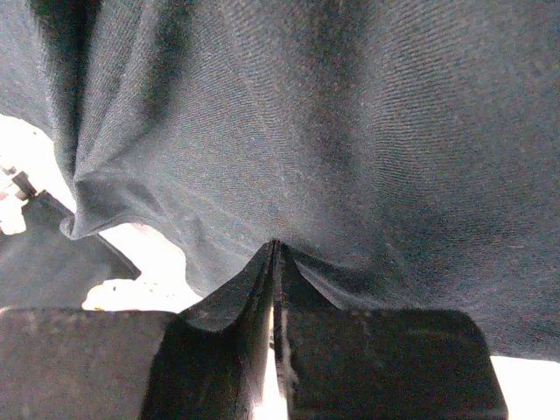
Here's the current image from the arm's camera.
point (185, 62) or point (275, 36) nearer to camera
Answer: point (275, 36)
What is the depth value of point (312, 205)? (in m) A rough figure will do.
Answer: approx. 0.10 m
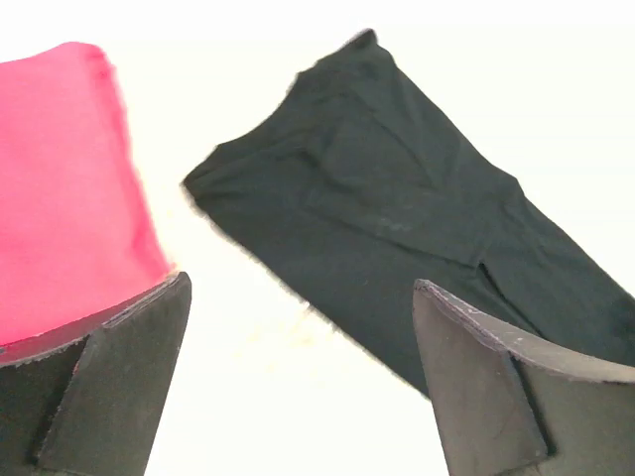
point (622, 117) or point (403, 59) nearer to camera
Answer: point (403, 59)
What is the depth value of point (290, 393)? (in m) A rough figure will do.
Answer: approx. 0.37 m
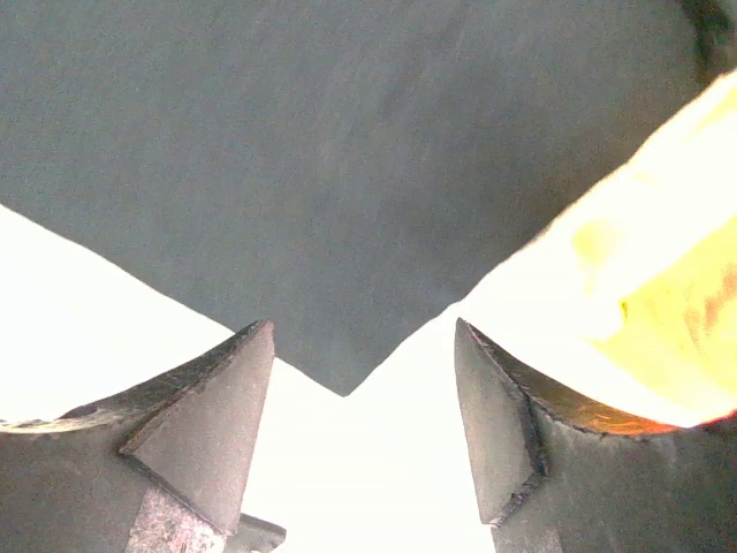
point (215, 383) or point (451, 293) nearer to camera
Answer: point (215, 383)
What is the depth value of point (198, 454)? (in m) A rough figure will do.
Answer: approx. 0.08 m
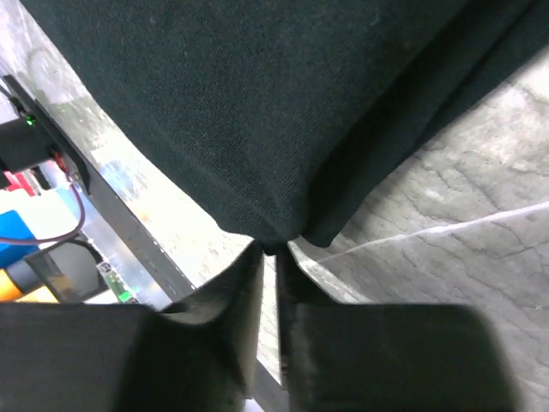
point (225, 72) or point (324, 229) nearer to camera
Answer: point (225, 72)
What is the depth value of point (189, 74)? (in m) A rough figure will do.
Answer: approx. 0.10 m
